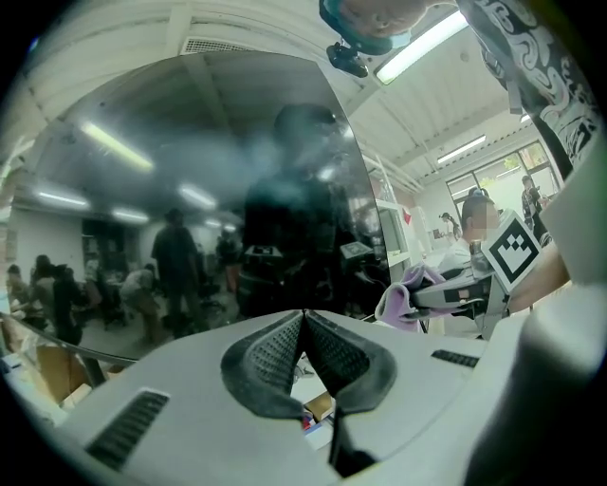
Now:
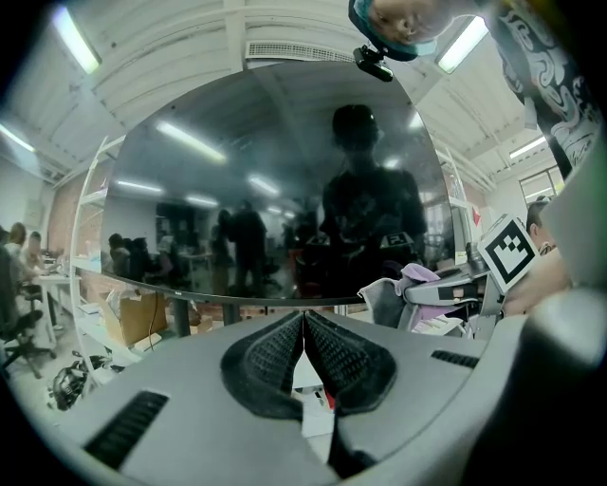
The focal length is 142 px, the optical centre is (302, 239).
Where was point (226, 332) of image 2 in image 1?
on the gripper
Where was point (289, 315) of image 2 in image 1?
on the gripper
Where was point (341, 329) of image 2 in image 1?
on the gripper
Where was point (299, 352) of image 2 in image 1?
on the gripper
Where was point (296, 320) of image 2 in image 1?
on the gripper
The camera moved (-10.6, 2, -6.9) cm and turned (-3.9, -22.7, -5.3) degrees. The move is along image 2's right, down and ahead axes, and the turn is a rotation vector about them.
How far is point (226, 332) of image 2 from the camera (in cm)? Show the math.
Same point in image 1: it moves with the camera, so can't triangulate
Estimated depth ≈ 6.8 cm
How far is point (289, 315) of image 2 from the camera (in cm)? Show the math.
Same point in image 1: it moves with the camera, so can't triangulate
Estimated depth ≈ 9.4 cm
